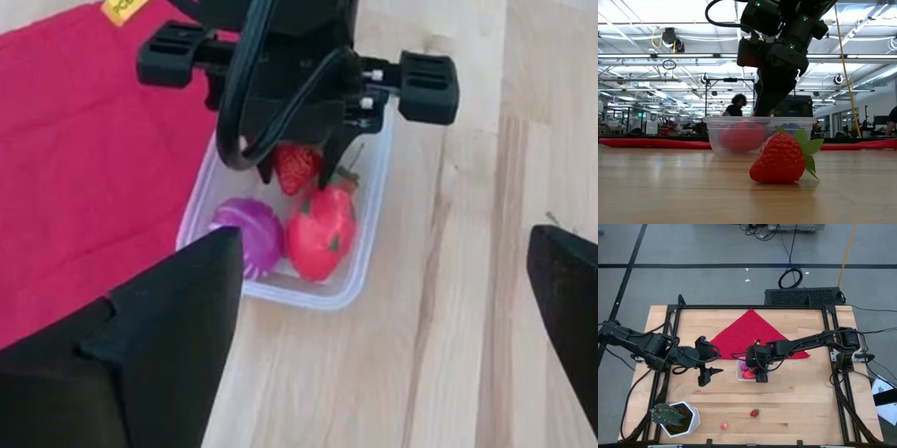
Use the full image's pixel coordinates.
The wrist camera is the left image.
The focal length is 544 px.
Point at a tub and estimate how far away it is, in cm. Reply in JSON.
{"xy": [287, 231], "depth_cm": 37.2}
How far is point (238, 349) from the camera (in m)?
0.363
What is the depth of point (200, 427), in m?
0.085
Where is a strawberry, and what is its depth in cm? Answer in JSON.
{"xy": [297, 168], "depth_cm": 35.4}
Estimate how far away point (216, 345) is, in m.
0.091
